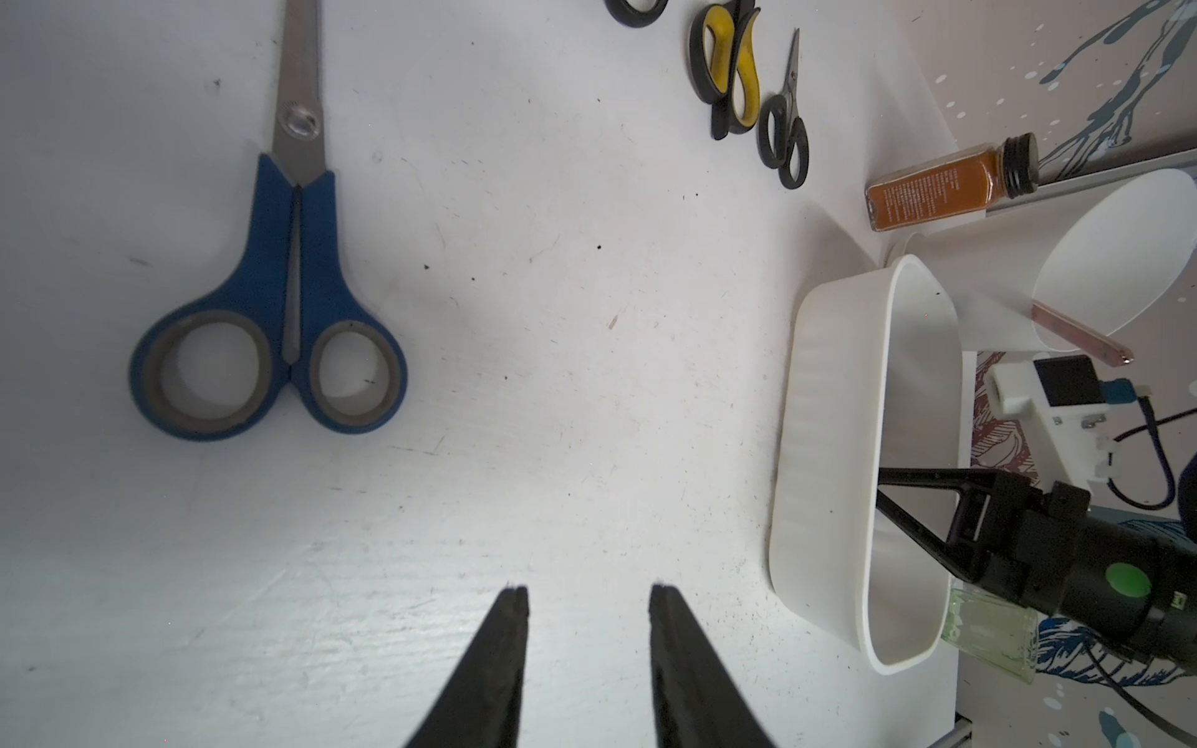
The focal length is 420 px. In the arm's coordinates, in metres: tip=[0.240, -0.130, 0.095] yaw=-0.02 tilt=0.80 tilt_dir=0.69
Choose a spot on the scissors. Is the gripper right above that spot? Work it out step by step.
Scissors: pixel (247, 302)
Where the gripper would land: (457, 510)
Offset right in the picture ≈ -0.063 m
Offset up in the picture ≈ 0.069 m
Picture right, in the arm's axes = (cos(yaw), sin(yaw)) = (cos(-0.02), sin(-0.02)) = (1.000, -0.020)
Picture up, in the arm's axes = (-sin(yaw), cos(yaw)) = (0.020, 1.000)
Move = offset right · picture right + offset up · picture up = -0.063 · (1.000, -0.020) + 0.069 · (0.020, 1.000) = (-0.062, 0.070) m
New position = tip + move = (0.240, -0.130) + (-0.062, 0.070) = (0.178, -0.060) m
Distance to move = √((-0.062)² + 0.070²) = 0.094 m
Lined up (within 0.02 m)? 0.094 ≥ 0.02, so no
